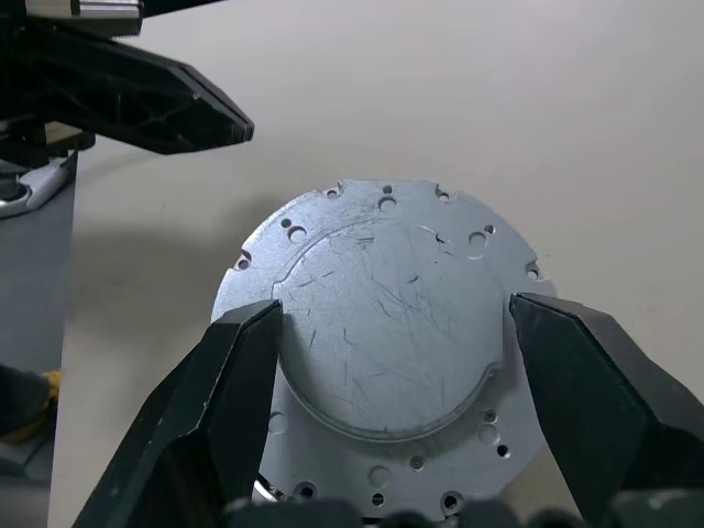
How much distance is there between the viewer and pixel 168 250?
209mm

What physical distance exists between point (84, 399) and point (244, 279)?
0.113m

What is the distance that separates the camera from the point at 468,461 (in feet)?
0.296

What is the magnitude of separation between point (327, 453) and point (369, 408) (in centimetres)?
1.4

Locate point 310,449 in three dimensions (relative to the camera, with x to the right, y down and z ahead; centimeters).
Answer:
(-0.8, 4.1, 9.5)

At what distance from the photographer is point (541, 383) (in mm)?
86

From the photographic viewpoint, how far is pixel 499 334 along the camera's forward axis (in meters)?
0.098

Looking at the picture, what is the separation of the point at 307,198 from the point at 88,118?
8.0 centimetres

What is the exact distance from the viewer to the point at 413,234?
10.6 cm

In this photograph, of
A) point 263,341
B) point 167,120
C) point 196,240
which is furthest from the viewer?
point 196,240

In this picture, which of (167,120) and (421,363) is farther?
(167,120)

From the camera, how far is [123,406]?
0.168 m

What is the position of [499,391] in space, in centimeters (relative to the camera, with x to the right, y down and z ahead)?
(3.4, 2.9, 9.6)

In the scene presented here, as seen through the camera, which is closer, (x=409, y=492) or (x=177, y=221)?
(x=409, y=492)

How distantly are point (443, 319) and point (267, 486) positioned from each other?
55 mm

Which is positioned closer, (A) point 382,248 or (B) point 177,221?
(A) point 382,248

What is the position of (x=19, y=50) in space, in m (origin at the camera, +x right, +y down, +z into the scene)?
(-0.098, -0.063, 0.128)

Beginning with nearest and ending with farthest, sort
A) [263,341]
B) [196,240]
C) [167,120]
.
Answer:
[263,341], [167,120], [196,240]

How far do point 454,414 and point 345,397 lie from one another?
0.077 ft

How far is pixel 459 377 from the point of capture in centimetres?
9.4

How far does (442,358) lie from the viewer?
0.314 ft

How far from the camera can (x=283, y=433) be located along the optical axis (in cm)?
9.7

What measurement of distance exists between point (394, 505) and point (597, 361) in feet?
0.160
